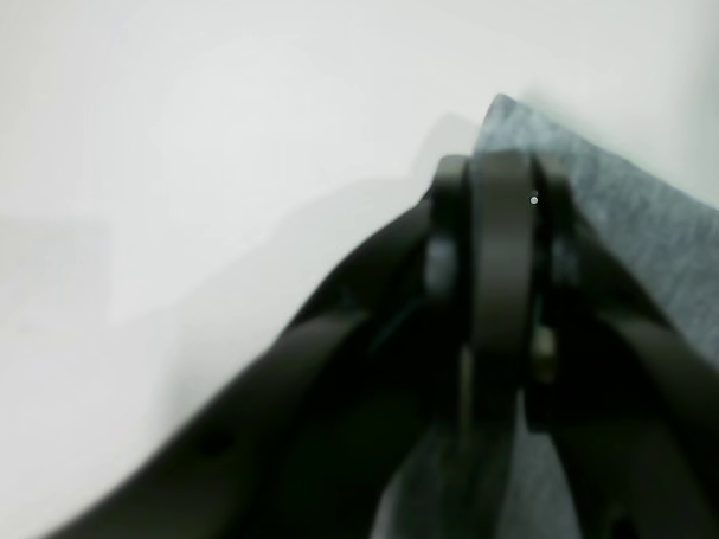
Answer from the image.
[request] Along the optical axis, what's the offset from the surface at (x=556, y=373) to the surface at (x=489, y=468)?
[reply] 3.7 cm
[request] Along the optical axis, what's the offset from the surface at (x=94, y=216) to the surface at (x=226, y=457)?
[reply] -8.3 cm
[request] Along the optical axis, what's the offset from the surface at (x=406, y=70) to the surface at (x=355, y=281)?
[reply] -5.7 cm
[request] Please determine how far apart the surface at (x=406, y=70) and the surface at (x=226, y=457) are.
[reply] 10.7 cm
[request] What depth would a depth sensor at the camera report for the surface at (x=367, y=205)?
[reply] 14.7 cm
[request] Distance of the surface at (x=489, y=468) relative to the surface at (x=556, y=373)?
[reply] 4.4 cm
